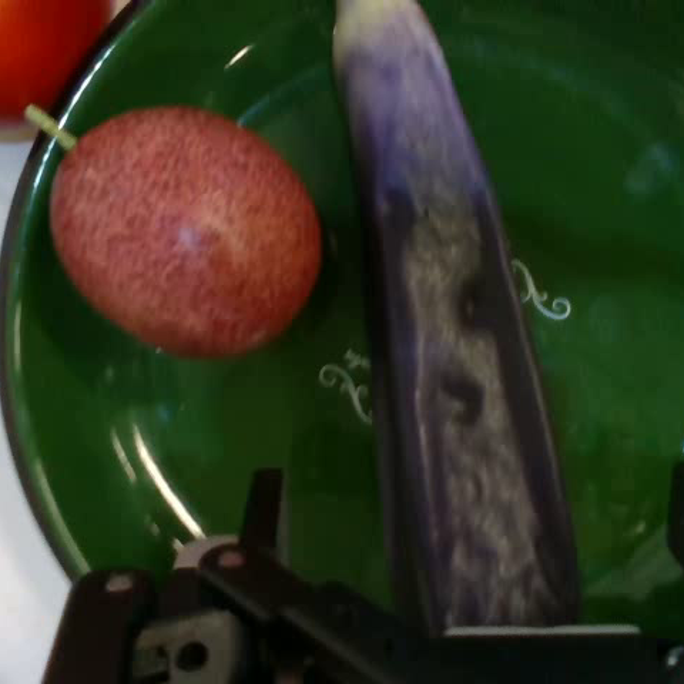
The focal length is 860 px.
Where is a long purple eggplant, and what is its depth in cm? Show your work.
Position in the image: (478, 520)
Endpoints: (370, 323), (519, 303)
Size in the image = √((519 - 370)² + (323 - 303)²) = 150 px
True size ≈ 3.6 cm
Depth = focal length × true size / size in the image = 860 × 3.6 / 150 = 20.6 cm
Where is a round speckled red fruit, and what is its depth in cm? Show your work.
Position in the image: (187, 234)
Endpoints: (68, 155), (303, 302)
Size in the image = √((303 - 68)² + (302 - 155)²) = 277 px
True size ≈ 6.6 cm
Depth = focal length × true size / size in the image = 860 × 6.6 / 277 = 20.5 cm
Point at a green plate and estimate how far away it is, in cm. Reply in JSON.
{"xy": [620, 117], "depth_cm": 23.9}
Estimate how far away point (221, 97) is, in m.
0.248
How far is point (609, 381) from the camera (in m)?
0.239
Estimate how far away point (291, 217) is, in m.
0.206
